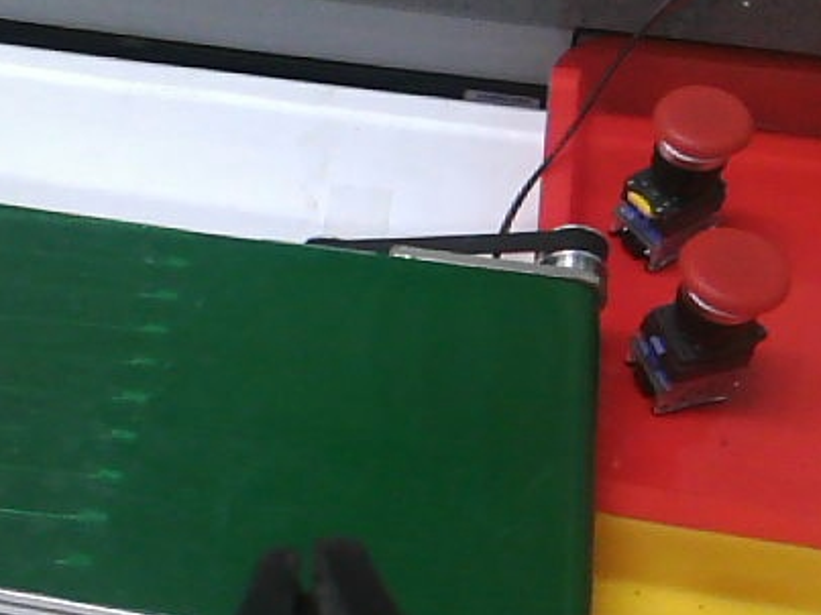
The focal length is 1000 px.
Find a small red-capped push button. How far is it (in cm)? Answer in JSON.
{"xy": [736, 271], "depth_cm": 35.7}
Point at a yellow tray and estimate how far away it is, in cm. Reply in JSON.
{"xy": [689, 603], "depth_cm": 36.8}
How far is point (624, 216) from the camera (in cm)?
44.7
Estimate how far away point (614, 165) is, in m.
0.490
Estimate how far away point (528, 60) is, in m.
0.504
